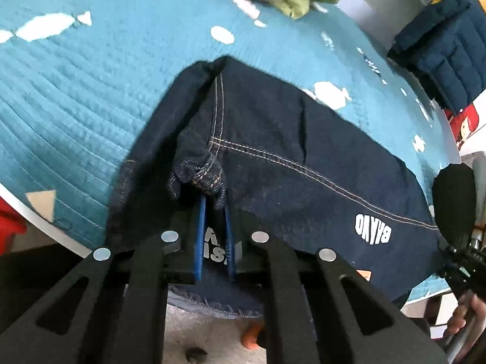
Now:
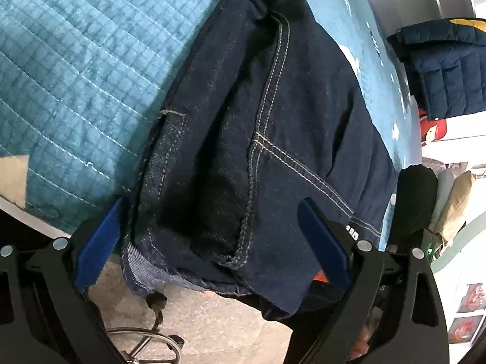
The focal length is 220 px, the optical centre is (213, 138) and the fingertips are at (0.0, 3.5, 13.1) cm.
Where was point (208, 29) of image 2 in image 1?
[158, 108]
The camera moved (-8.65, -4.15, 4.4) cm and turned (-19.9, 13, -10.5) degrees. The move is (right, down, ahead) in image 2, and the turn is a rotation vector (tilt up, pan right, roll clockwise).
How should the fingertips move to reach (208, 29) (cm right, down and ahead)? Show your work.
In image 1: (158, 108)
Lens distortion: noticeable, but triangulation still works here
Without the rotation = (158, 108) rotated by (19.9, -13, 10.5) degrees = (105, -2)
Shift in x = 105 - 208 = -103 px
Pixels from centre = 105 - 213 = -108 px
Depth = (focal length × move right - pixels from centre × move ahead) / shift = (220 × (-8.65) - (-108) × 4.4) / (-103) = (-1903 - (-475.2)) / (-103) = -1427.8 / (-103) = 13.9 cm
Right of the camera ≈ -0.3 cm
Down from the camera ≈ -7.7 cm
Offset = (right, down, depth) - fingertips = (-0.3, -7.7, 13.9) - (0.0, 3.5, 13.1) = (-0.3, -11.2, 0.8) cm
Between the fingers? no
